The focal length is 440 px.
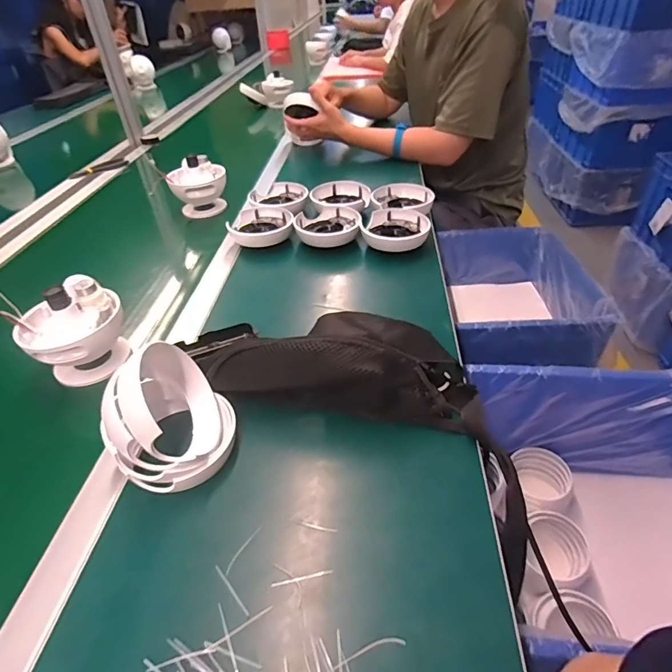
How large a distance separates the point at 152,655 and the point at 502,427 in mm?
661

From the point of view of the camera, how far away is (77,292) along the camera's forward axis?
21.63 inches

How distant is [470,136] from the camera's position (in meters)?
1.04

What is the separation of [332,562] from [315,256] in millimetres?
535

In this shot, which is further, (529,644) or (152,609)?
(529,644)

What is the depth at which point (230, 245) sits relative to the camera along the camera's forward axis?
2.625ft

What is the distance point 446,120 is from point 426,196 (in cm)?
30.7

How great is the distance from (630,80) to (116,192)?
2183 mm

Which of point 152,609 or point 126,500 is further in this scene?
point 126,500

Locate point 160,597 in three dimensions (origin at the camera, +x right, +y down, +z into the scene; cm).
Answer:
(-13.8, 20.7, 34.8)

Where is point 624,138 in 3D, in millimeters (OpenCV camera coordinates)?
(1392, -951, 2120)

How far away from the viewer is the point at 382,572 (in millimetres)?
360

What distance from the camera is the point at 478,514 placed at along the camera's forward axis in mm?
389

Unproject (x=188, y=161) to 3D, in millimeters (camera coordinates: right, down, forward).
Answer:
(-301, -356, 896)

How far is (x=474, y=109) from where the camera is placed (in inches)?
39.55

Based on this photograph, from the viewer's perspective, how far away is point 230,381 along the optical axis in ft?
1.57

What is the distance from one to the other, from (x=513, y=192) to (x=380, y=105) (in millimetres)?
503

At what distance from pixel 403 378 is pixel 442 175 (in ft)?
3.09

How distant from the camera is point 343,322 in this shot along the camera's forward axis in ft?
1.68

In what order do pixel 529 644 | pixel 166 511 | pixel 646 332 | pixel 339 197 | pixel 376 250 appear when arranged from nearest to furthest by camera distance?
pixel 166 511 → pixel 529 644 → pixel 376 250 → pixel 339 197 → pixel 646 332

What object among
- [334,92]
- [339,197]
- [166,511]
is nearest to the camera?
[166,511]

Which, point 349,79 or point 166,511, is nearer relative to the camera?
point 166,511

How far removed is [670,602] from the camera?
0.73 metres
